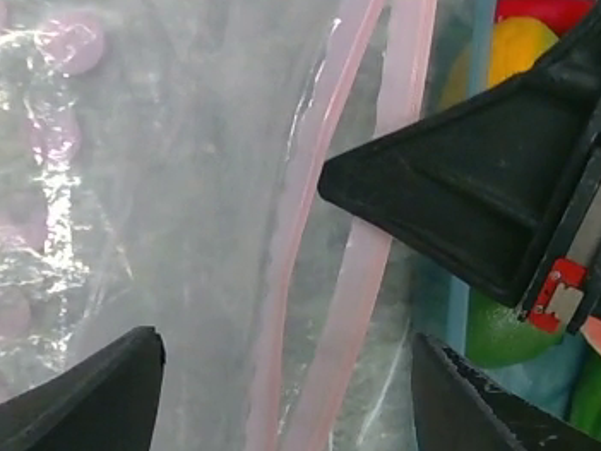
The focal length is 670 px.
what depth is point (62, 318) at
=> 0.294 m
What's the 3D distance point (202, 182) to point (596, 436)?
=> 0.273 m
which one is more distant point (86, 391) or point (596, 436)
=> Point (596, 436)
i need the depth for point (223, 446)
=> 0.324 m
